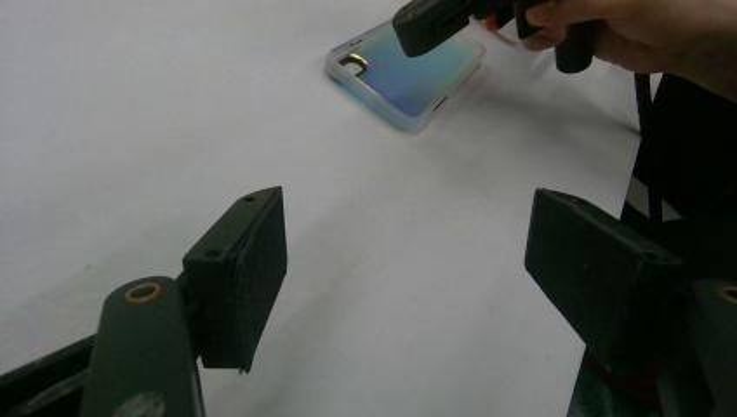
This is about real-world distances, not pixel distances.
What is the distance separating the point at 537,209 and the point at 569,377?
0.126 metres

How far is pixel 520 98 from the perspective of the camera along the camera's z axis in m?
0.311

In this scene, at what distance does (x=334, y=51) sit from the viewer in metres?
0.258

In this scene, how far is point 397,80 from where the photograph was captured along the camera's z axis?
26.3 cm

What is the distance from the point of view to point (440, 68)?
0.291 meters

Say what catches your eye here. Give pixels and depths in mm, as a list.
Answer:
- iridescent phone case (409, 73): 272 mm

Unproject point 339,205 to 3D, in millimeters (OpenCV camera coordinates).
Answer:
(-15, -2, 191)

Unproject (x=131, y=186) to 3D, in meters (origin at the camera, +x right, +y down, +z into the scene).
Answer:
(-0.101, -0.009, 0.159)

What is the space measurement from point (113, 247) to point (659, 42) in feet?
1.036

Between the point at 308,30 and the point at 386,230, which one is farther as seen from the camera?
the point at 308,30

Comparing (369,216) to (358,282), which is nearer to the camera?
(358,282)

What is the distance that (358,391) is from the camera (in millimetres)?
146

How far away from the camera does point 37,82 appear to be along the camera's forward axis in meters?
0.171

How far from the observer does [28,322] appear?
12.2cm

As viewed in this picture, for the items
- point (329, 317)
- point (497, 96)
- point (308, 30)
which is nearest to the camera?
point (329, 317)

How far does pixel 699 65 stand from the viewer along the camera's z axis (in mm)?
245

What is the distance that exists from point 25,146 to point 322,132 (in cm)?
13.1

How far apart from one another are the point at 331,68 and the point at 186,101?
0.313 feet
